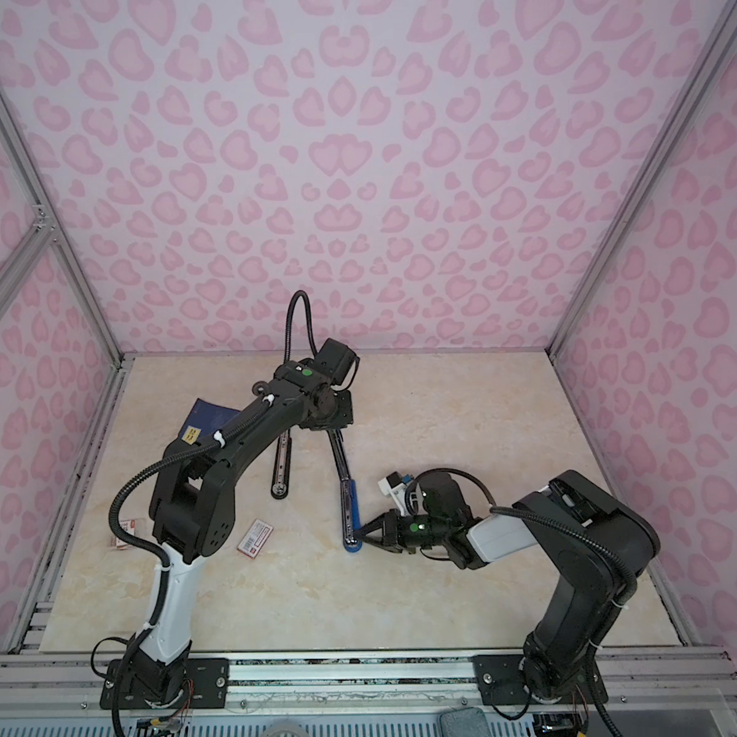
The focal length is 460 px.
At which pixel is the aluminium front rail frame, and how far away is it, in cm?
(677, 688), 74.6 cm
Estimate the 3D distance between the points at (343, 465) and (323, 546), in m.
0.16
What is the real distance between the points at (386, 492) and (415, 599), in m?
0.20
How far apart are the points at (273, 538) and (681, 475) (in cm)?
79.2
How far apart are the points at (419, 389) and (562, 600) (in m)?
0.64
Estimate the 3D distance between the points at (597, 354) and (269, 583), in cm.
92.4
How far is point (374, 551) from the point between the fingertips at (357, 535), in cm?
4.3
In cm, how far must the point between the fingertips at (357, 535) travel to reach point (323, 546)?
7.1
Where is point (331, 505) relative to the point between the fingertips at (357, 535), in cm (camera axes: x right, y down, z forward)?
-4.8, -4.6, 6.0
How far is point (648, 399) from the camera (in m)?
0.96
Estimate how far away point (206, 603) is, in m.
0.83
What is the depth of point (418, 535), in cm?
81.6
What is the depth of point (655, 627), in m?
0.81
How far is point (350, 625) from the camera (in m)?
0.81
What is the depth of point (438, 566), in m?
0.87
